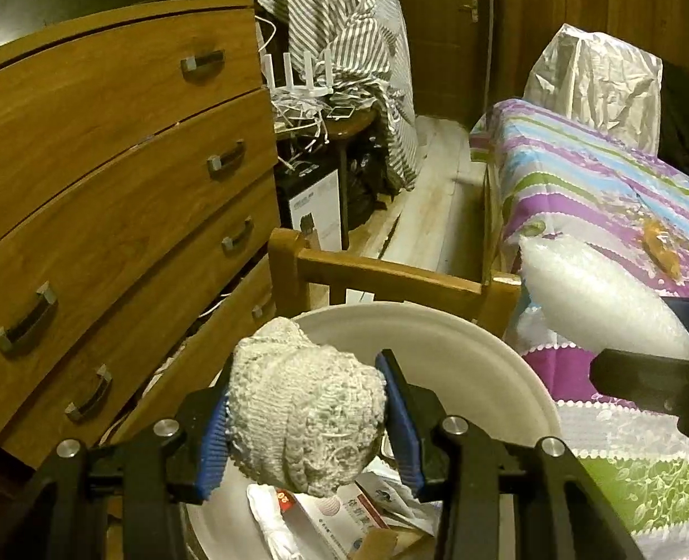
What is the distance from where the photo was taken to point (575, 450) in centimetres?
19.6

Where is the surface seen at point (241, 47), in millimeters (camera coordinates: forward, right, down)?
(532, -189, -457)

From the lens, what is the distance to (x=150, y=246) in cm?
47.3

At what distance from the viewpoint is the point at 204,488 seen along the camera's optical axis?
59 millimetres

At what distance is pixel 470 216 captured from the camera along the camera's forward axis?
1.367 m

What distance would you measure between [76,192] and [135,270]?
164 millimetres

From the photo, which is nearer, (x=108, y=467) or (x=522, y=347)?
(x=108, y=467)

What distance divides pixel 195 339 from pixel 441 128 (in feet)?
7.266

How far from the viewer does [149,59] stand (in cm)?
36.0

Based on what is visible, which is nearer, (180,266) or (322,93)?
(180,266)

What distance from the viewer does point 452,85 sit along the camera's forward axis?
86.29 inches

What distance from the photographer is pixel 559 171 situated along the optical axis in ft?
1.853

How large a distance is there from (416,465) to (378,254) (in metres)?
1.129

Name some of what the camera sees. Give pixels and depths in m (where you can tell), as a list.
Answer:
- white bin [465,357]: 0.258 m
- balled grey knit rag [304,413]: 0.082 m
- wooden dresser [87,179]: 0.333 m
- striped bed [615,224]

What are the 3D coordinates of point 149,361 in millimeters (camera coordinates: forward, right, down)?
(535, -350, 150)

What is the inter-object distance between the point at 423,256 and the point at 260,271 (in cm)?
61.6

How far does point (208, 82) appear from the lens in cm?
49.2

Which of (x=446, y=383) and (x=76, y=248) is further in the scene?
(x=76, y=248)
